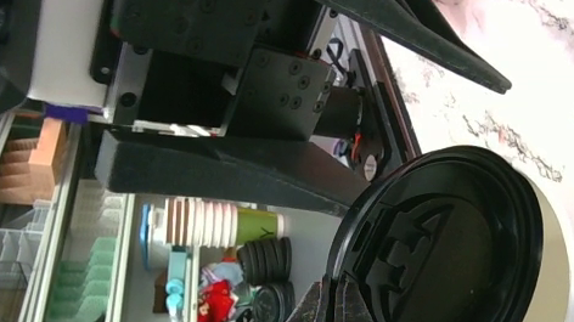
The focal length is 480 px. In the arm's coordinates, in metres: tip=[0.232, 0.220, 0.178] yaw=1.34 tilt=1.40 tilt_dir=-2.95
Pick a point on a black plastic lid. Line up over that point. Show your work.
Black plastic lid: at (438, 243)
Spot straight below the gripper: (489, 297)
Offset right in the image ≈ 0.000 m
Offset up in the image ≈ 0.018 m
Image right, in the arm's axes = (cos(yaw), sin(yaw)) = (cos(1.34), sin(1.34)) = (0.229, 0.973)
Image up, in the arm's axes = (-sin(yaw), cos(yaw)) = (-0.973, 0.229)
Move = offset right * image right + offset up * image up = 0.000 * (0.229, 0.973) + 0.018 * (-0.973, 0.229) = (-0.018, 0.004) m
New position = tip + move = (0.232, 0.220) + (-0.018, 0.004) = (0.214, 0.224) m
Distance to move = sqrt((-0.018)^2 + 0.004^2) = 0.018 m
Already lined up (within 0.02 m)? 0.018 < 0.02, so yes
